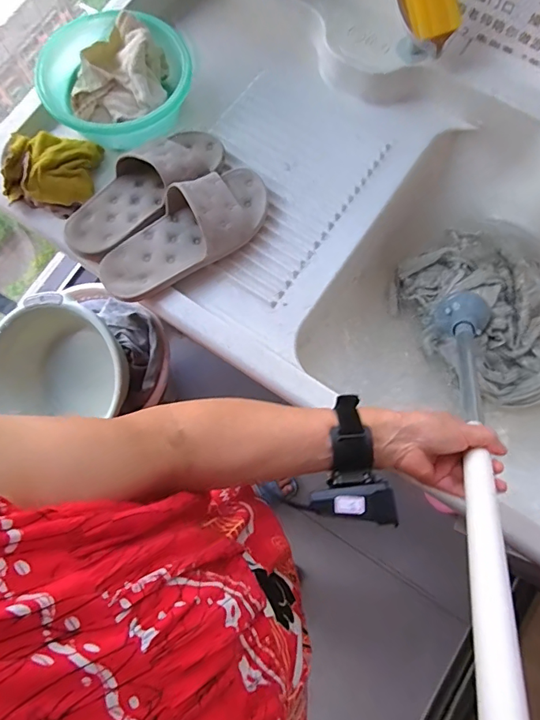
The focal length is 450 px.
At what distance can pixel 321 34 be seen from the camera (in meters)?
0.72

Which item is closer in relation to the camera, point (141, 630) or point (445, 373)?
point (141, 630)

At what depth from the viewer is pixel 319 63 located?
2.394ft

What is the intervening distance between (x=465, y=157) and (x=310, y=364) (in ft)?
1.48

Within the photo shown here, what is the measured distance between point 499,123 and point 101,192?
628 mm

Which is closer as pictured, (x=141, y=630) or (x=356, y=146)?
(x=141, y=630)

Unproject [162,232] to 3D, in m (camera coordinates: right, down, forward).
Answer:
(-0.150, -0.178, 0.632)

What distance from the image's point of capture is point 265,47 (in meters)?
0.74

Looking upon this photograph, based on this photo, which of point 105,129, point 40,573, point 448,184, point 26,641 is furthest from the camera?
point 448,184

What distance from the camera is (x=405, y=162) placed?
72.0 cm

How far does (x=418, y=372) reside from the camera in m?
0.76

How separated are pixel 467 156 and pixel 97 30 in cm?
62.9

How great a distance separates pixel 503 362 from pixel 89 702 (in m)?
0.74

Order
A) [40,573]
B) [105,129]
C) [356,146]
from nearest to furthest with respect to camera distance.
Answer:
[40,573], [105,129], [356,146]

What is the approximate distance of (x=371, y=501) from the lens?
393 mm

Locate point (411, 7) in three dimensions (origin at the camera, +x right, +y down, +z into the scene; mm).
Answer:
(198, -494, 632)

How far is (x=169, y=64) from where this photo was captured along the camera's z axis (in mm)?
732

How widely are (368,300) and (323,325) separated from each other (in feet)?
0.32

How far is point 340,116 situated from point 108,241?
1.380 ft

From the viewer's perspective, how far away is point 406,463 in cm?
40.8

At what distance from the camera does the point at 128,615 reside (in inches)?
8.26

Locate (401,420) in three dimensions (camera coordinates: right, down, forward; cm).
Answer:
(11.9, 5.5, 40.8)

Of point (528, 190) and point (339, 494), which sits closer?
point (339, 494)
